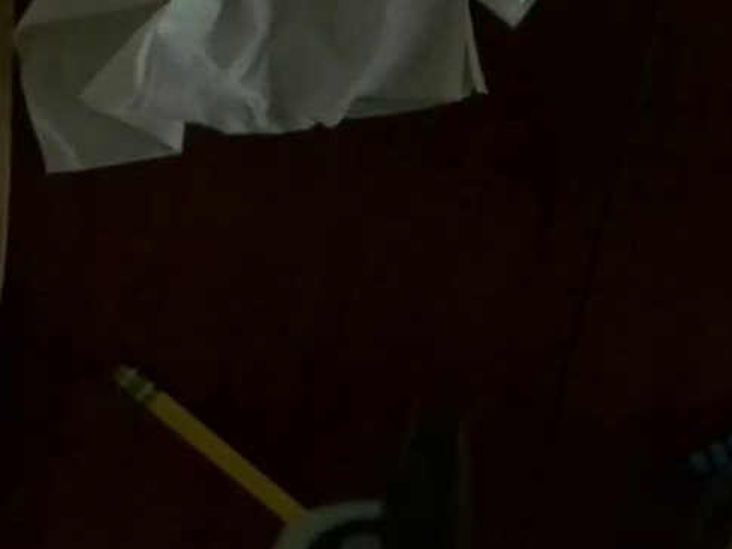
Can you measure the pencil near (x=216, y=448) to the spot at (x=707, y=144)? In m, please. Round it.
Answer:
0.19 meters
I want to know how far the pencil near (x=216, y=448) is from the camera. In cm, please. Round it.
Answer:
38 centimeters
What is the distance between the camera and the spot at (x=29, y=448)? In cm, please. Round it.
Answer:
38 centimeters
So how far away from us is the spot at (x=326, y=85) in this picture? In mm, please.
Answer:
345 millimeters
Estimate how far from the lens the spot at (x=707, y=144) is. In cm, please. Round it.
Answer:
35 centimeters
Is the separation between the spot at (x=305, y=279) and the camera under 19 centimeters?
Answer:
Nope
